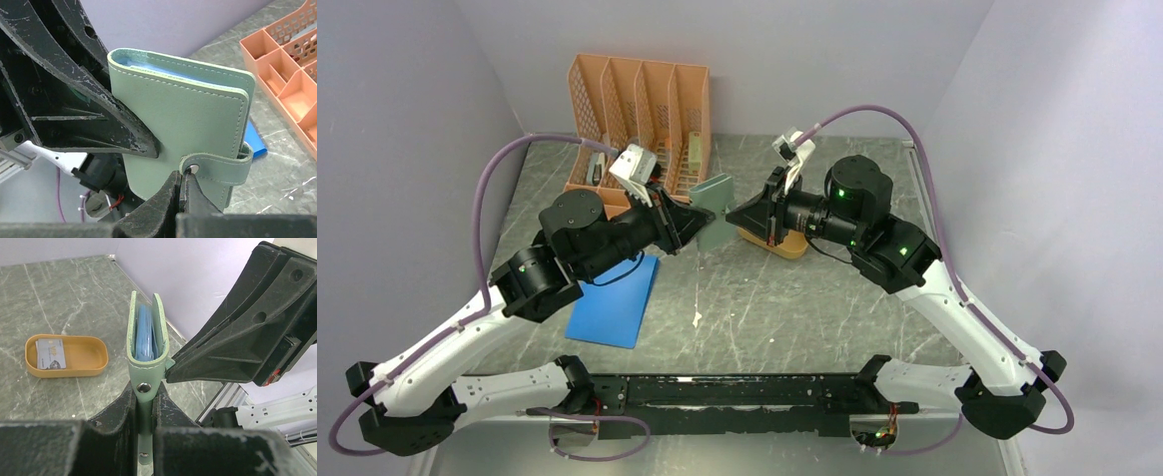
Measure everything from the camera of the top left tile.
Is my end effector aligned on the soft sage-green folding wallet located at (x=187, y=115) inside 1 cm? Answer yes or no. No
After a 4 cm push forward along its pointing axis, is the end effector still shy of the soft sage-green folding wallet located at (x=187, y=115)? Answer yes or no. No
